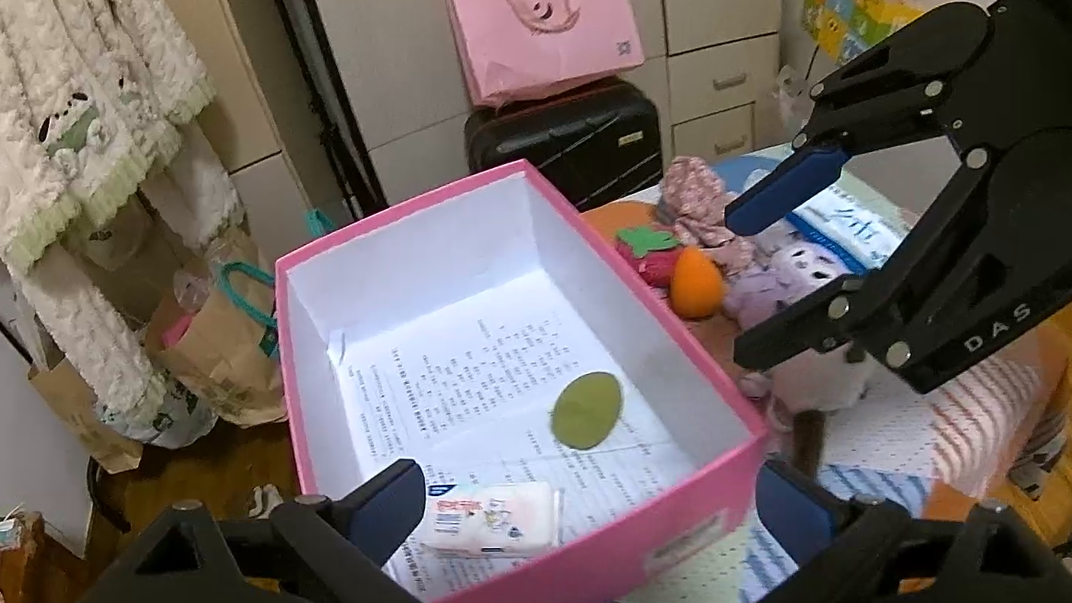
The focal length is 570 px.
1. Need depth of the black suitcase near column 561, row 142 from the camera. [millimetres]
976
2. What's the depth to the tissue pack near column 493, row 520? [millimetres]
315
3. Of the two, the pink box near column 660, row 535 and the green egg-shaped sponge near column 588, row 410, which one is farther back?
green egg-shaped sponge
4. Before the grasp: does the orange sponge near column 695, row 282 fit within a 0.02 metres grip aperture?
no
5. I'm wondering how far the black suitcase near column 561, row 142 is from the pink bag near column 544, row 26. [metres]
0.221
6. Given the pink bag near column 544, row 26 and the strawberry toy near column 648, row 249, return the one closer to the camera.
strawberry toy
